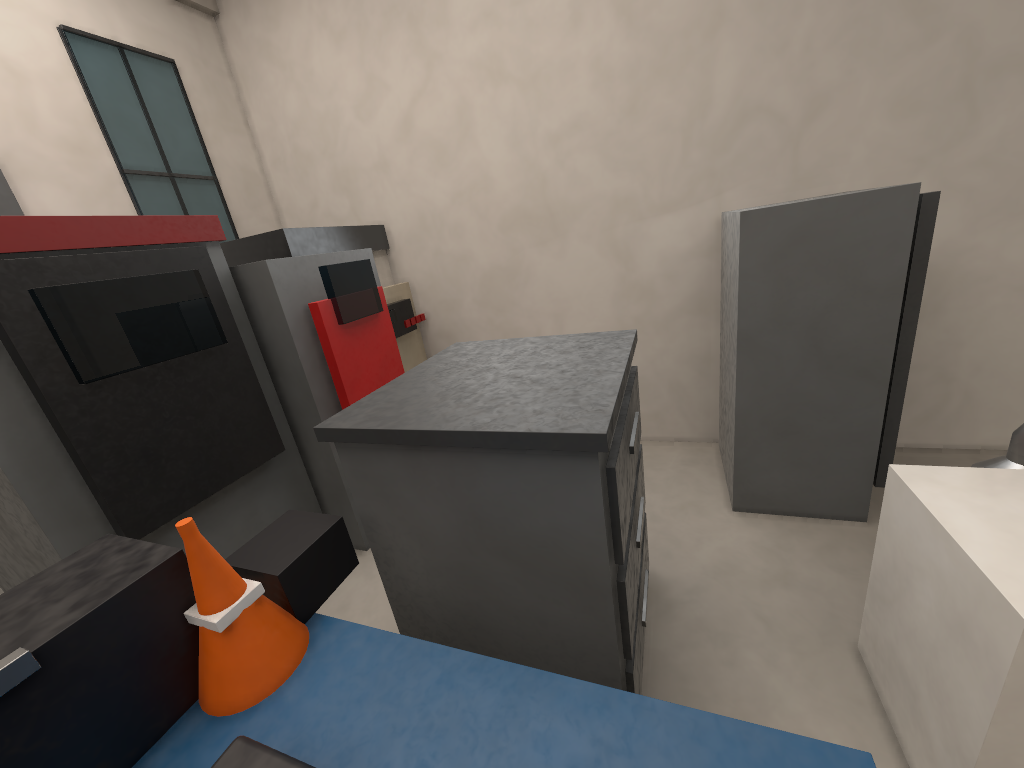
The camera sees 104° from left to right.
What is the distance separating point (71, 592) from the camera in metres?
0.82

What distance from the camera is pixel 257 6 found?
124.63 inches

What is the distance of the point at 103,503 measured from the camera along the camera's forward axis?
1560 mm

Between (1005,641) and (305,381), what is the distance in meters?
2.68

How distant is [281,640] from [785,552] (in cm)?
230.3

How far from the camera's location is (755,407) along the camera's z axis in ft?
7.16

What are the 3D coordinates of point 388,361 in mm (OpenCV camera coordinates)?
(-833, -152, 2717)

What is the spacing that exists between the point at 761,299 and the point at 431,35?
2.83 m

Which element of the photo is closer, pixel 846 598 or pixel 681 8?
pixel 846 598

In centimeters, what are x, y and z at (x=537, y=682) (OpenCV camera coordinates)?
(5.3, 61.9, 83.6)

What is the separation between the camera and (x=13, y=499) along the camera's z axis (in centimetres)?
145.1

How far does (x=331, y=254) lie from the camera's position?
2.43m

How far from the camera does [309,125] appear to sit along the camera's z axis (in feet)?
11.10

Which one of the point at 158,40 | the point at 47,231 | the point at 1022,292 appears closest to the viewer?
the point at 47,231

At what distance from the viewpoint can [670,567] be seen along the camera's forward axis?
213.3cm

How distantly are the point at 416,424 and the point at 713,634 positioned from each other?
1.64 m

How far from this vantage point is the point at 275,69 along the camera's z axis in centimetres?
330.5

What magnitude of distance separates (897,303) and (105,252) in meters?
3.41

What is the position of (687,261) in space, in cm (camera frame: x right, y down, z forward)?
(121.6, -84.9, 279.3)

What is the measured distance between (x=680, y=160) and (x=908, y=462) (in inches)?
96.33

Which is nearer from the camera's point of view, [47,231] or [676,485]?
[47,231]

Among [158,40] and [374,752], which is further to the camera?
[158,40]

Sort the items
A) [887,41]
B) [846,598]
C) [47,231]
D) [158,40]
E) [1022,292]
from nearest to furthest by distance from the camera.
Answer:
[47,231], [846,598], [887,41], [1022,292], [158,40]
